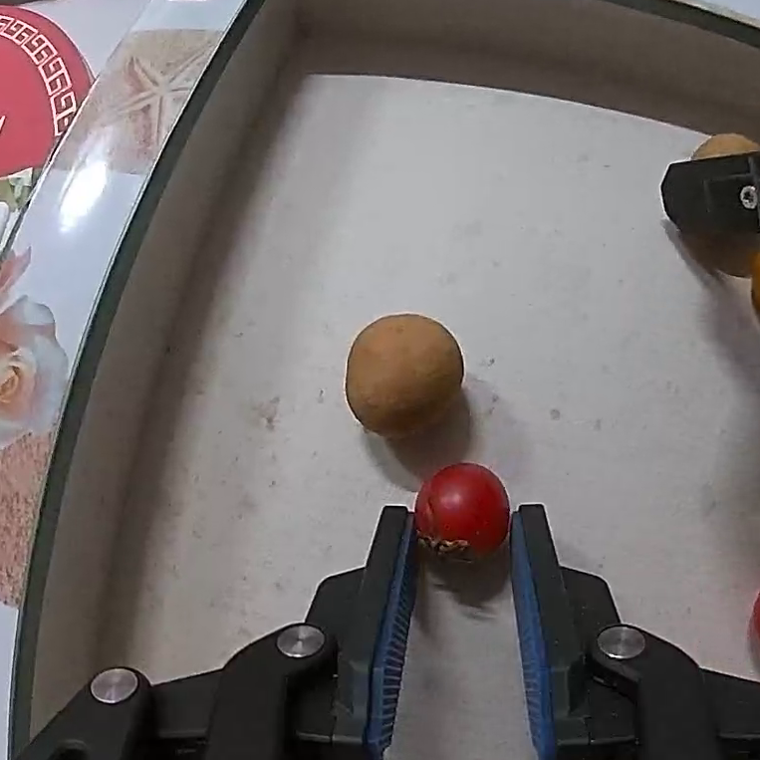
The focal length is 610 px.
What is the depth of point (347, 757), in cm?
6.5
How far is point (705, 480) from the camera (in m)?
0.14
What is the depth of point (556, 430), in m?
0.14
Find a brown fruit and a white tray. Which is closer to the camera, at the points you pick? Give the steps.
Brown fruit: at (406, 367), depth: about 11.8 cm
White tray: at (445, 137), depth: about 16.2 cm
Compare the depths: 11.8 < 16.2
Closer: brown fruit
